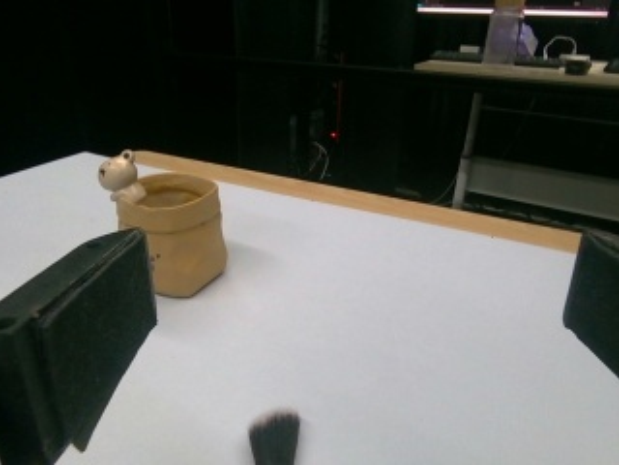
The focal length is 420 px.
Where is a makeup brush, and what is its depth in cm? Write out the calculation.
Pixel: (275, 427)
Edge pixels: (250, 436), (296, 436)
Apparent size = 296 - 250 = 46 px
Actual size ≈ 2.4 cm
Depth = focal length × actual size / apparent size = 420 × 2.4 / 46 = 21.9 cm
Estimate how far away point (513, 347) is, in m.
0.280
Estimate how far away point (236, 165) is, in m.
1.519
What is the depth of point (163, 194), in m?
0.346
